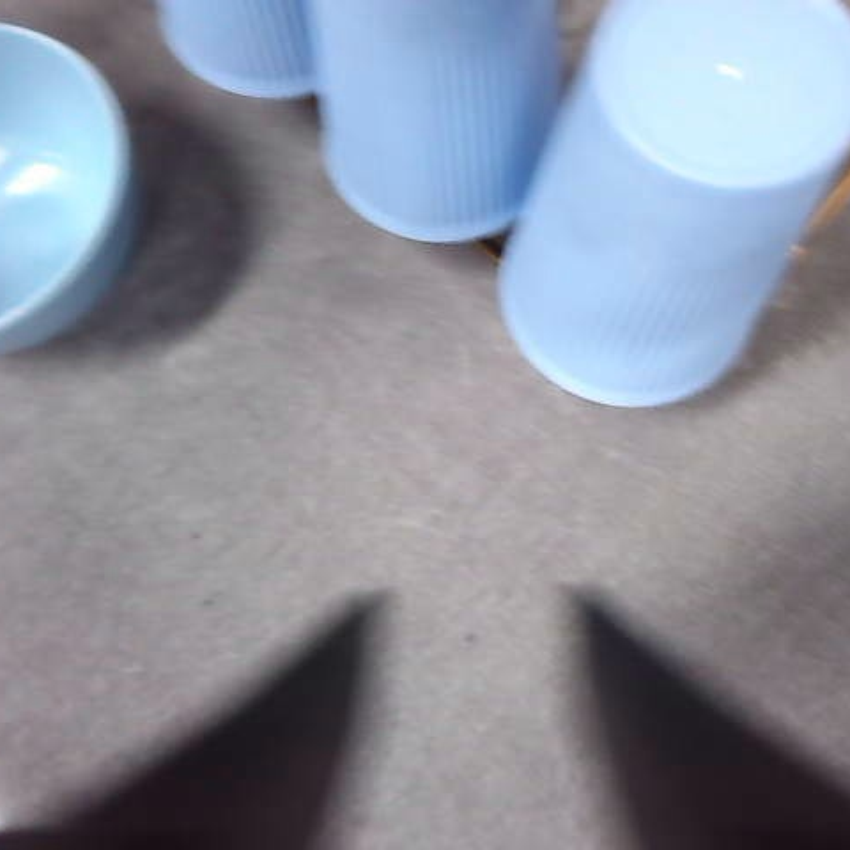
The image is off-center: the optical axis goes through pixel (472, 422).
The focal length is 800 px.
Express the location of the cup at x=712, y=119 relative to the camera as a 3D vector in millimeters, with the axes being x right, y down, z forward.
(48, -60, 160)
